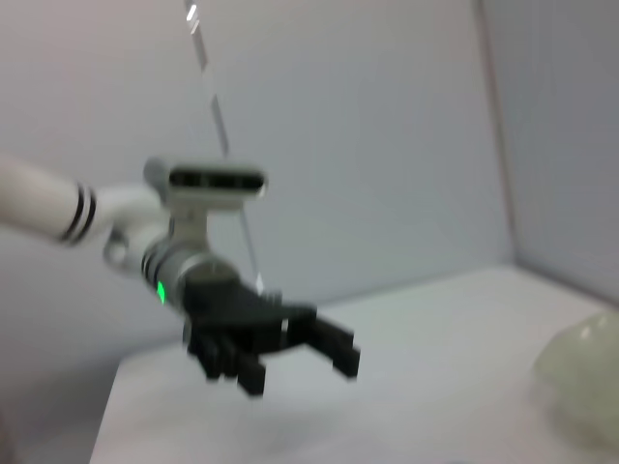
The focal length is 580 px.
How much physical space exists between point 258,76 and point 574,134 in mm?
413

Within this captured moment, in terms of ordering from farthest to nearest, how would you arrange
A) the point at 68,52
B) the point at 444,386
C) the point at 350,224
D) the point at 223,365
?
the point at 350,224 → the point at 68,52 → the point at 444,386 → the point at 223,365

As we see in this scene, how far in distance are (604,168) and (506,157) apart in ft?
0.693

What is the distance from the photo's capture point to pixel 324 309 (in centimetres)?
88.7

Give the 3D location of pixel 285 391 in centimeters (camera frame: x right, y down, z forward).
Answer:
(-3.4, 17.7, 65.7)

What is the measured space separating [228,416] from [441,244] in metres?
0.441

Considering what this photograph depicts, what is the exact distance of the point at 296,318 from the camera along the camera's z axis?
43.3cm

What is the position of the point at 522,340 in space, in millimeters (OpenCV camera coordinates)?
(239, 124, 681)

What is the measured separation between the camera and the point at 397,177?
0.876 m

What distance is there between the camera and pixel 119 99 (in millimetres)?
781

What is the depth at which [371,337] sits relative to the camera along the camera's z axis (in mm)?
767

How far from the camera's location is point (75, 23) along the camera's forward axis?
2.489ft

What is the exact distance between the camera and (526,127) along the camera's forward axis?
780 millimetres

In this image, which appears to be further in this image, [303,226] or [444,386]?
[303,226]

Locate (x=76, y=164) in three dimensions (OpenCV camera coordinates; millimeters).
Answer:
(-316, -91, 782)

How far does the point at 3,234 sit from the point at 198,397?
34.4cm

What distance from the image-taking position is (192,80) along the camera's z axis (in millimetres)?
797

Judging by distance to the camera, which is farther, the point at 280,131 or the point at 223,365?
the point at 280,131

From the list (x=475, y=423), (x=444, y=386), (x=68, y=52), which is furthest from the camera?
(x=68, y=52)

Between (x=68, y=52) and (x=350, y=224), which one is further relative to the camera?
(x=350, y=224)

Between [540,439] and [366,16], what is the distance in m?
0.601

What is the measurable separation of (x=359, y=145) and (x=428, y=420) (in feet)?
1.432

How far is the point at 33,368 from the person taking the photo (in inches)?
31.98
